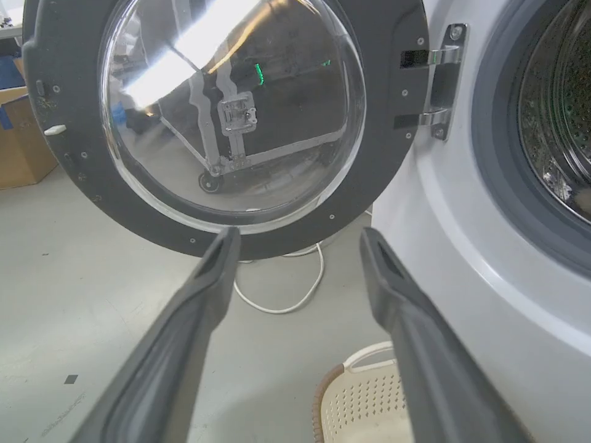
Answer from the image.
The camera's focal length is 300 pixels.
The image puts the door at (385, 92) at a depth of 36.1 cm.
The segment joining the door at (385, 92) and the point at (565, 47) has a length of 47.5 cm.
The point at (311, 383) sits 55.6 cm from the camera.
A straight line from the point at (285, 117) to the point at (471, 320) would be 40.2 cm long.
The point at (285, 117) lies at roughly 29.4 cm from the camera.
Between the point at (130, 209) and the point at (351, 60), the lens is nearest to the point at (351, 60).
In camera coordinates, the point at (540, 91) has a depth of 57.6 cm.
